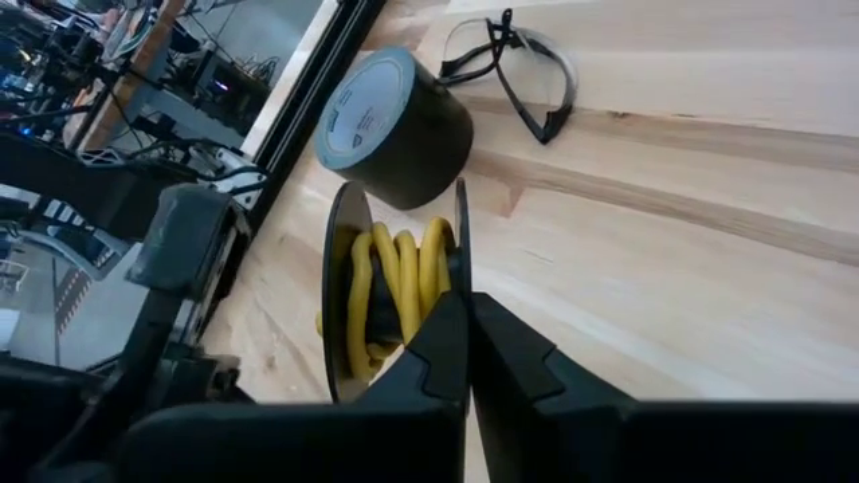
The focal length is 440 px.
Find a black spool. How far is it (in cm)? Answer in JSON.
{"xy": [350, 220], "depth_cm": 12.2}
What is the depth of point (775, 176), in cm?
20.4
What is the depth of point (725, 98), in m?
0.231
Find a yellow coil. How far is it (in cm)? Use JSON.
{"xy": [416, 274], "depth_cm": 11.3}
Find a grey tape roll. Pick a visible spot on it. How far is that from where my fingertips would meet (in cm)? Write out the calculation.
Where the fingertips would meet: at (469, 312), depth ≈ 10.9 cm
Grey tape roll: at (395, 132), depth ≈ 29.0 cm
Ahead = object depth - fingertip depth = 29.0 - 10.9 = 18.1 cm
Right of the fingertips ≈ -3.2 cm
Down from the fingertips ≈ -8.9 cm
Straight-line distance = √(ahead² + right² + down²) = √(18.1² + (-3.2)² + (-8.9)²) = 20.4 cm
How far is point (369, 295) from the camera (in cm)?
11.4
